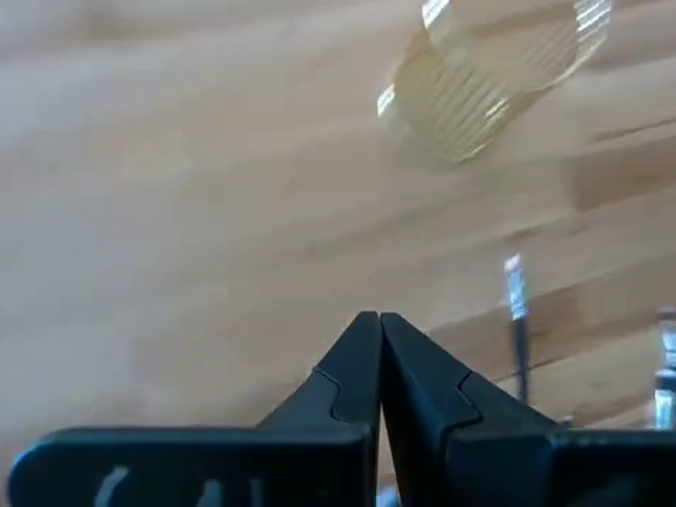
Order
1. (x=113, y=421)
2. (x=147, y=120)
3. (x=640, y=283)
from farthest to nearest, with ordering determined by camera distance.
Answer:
(x=640, y=283) > (x=147, y=120) > (x=113, y=421)

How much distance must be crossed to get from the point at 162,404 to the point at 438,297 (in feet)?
0.58

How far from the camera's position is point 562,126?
12.23 inches

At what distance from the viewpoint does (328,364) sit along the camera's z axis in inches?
3.00

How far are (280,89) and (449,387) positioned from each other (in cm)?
26.1

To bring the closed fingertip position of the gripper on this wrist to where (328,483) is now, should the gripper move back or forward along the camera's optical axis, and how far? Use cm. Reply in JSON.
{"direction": "back", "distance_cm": 7.4}

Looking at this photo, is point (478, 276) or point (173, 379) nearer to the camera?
point (173, 379)

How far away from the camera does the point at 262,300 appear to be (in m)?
0.28

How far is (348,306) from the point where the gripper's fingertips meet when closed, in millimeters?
171

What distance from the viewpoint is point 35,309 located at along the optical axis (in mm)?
260

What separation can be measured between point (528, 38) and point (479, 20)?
37 millimetres

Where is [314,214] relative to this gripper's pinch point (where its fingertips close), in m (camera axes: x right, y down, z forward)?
(-0.026, -0.044, 0.175)

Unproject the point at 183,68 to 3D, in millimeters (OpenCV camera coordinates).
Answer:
(-96, -116, 286)

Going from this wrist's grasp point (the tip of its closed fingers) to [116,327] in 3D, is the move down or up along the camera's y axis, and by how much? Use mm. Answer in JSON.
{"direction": "down", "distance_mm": 23}

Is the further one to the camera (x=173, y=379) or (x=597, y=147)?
(x=597, y=147)

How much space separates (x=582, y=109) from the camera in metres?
0.31

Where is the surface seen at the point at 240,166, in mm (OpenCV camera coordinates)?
(-60, -53, 283)

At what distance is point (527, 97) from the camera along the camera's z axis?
12.18 inches

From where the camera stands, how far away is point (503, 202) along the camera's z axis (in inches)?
11.79

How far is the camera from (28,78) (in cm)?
27.5

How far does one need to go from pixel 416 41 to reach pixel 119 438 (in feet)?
1.04

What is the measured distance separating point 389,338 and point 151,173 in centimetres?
23.3

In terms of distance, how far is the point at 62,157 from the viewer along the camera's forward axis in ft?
0.89

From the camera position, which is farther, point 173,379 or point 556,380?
point 556,380

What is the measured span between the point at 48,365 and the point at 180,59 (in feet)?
0.65

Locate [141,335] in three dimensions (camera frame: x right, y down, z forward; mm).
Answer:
(-114, 48, 265)

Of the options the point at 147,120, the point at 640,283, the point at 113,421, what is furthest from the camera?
the point at 640,283
